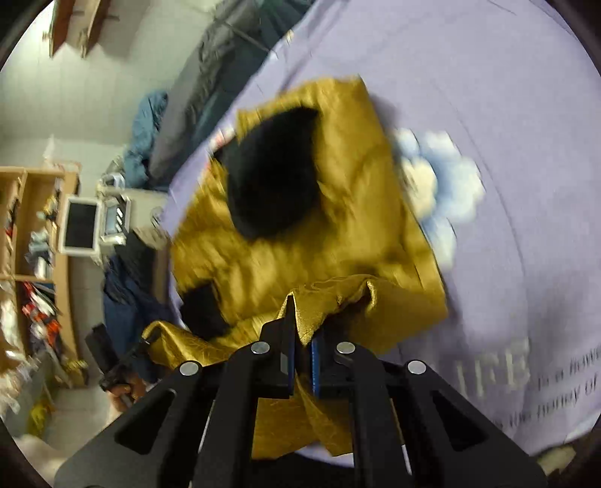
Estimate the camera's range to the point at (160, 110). about 133.9 centimeters
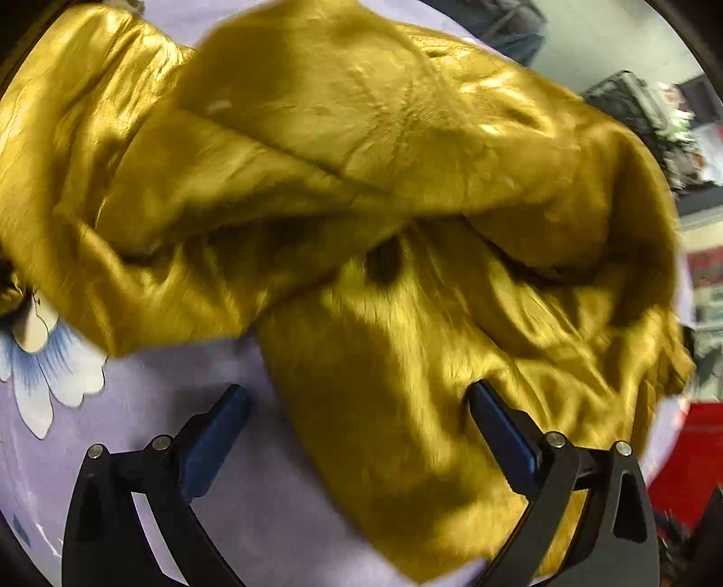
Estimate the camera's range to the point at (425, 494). about 9.1 centimeters
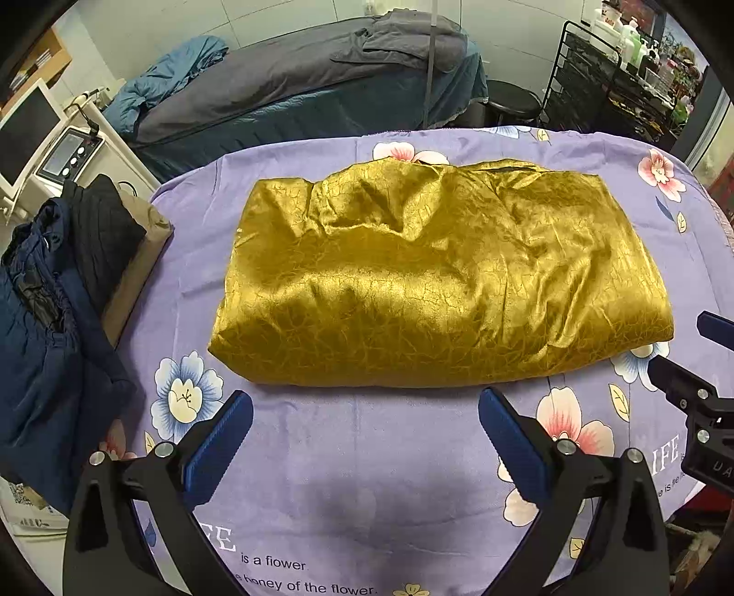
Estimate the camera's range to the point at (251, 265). about 24.0 centimeters
